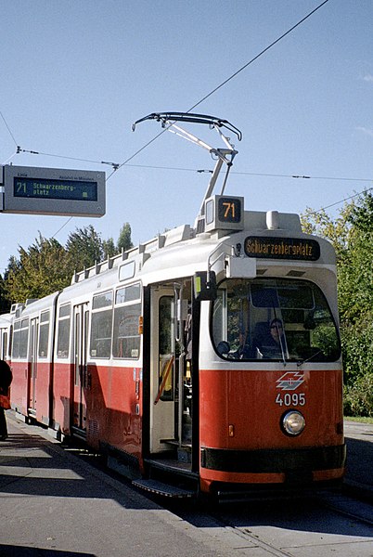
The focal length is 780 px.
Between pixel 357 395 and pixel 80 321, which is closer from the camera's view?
pixel 80 321

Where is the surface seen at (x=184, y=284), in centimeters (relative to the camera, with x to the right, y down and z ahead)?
(-3, 8, 967)

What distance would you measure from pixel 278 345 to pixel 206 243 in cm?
148

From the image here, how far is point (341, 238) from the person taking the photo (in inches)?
1527

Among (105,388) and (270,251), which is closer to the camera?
(270,251)

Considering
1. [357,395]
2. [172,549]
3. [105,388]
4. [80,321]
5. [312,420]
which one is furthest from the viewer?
[357,395]

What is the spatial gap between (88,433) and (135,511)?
442cm

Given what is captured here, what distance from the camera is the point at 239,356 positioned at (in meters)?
8.65

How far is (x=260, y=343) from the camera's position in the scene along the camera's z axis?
8.74 meters

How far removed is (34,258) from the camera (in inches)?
1885

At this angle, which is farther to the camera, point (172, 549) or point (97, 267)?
point (97, 267)

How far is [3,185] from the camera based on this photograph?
70.4ft

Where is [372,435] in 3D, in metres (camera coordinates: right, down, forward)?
(3.88, 3.28, 16.22)

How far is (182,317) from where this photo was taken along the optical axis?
9672mm

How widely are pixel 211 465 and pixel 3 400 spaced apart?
8.11 meters

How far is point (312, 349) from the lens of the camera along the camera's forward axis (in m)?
8.95

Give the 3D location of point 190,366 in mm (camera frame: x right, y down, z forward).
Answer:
(51, 1076, 9539)

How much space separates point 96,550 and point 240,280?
131 inches

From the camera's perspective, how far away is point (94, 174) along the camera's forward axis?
22.0 meters

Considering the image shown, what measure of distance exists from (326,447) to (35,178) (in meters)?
14.8

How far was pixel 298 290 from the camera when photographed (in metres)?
9.14

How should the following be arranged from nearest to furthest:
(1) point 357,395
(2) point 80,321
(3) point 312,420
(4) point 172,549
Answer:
(4) point 172,549
(3) point 312,420
(2) point 80,321
(1) point 357,395

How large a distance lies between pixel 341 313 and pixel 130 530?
884 inches
